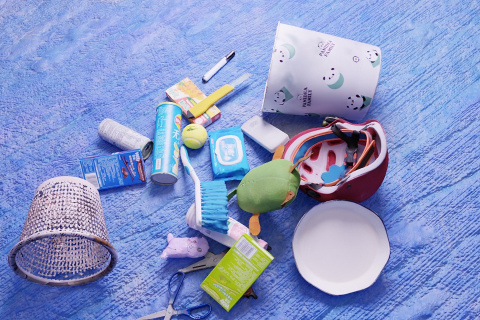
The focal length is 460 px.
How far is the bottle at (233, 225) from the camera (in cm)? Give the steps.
Opposite edges: (188, 208), (268, 249)
Physical span parallel to the image plane ≈ 20.7 cm
Apparent span = sqrt((268 - 188)^2 + (249 - 208)^2) = 90 px
Distance from the camera = focal length * physical span / apparent span = 460 * 20.7 / 90 = 105.8 cm
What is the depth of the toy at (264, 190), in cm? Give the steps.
Opposite edges: (310, 154), (251, 235)
Physical span parallel to the image plane ≈ 22.3 cm
Apparent span = sqrt((310 - 251)^2 + (235 - 154)^2) = 100 px
Distance from the camera = focal length * physical span / apparent span = 460 * 22.3 / 100 = 102.6 cm
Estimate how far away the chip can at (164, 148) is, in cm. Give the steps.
Opposite edges: (171, 101), (163, 184)
Physical span parallel to the image plane ≈ 21.5 cm
Apparent span = sqrt((171 - 163)^2 + (184 - 101)^2) = 83 px
Distance from the camera = focal length * physical span / apparent span = 460 * 21.5 / 83 = 119.2 cm
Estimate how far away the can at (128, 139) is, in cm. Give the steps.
Opposite edges: (99, 125), (151, 152)
Physical span parallel to the image plane ≈ 15.5 cm
Apparent span = sqrt((151 - 99)^2 + (152 - 125)^2) = 59 px
Distance from the camera = focal length * physical span / apparent span = 460 * 15.5 / 59 = 120.8 cm
